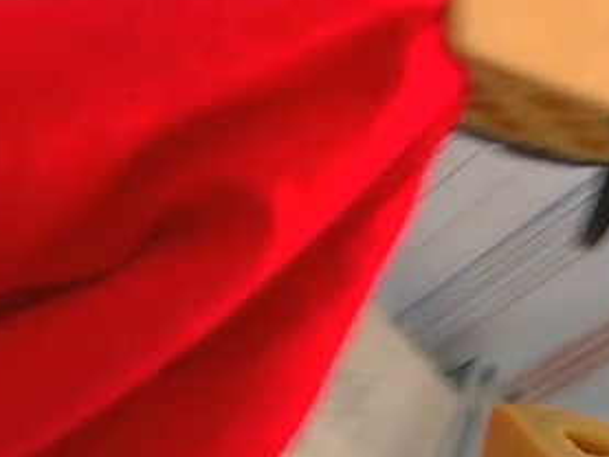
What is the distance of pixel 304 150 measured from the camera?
14.0 centimetres

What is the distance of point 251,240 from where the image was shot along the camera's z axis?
13.8 cm

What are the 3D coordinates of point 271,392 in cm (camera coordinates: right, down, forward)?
(-0.6, 2.8, 15.4)

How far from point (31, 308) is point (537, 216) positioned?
2.136 feet

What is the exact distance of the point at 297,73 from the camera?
0.464ft

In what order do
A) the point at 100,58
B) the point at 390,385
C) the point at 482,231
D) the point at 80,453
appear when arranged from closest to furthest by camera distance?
the point at 100,58, the point at 80,453, the point at 390,385, the point at 482,231

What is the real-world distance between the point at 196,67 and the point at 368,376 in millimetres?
581

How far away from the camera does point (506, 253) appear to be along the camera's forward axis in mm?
779

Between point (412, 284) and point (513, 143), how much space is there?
25.19 inches

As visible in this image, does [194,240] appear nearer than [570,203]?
Yes

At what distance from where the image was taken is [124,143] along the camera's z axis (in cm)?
14.0

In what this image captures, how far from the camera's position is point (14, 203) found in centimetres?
14.1

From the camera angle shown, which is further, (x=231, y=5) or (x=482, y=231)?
(x=482, y=231)

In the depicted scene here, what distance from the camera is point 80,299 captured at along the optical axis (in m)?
0.149

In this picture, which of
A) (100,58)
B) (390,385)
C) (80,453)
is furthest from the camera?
(390,385)

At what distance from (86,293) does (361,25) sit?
6.6 centimetres

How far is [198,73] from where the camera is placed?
5.42 inches

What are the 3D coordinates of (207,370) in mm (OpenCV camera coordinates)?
(-17, 25, 155)

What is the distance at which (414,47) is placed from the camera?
14.3cm

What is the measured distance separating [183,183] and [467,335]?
707mm

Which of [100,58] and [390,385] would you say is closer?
[100,58]

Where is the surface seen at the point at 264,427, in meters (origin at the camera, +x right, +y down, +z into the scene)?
(-0.007, 0.035, 0.155)

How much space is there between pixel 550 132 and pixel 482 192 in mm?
599
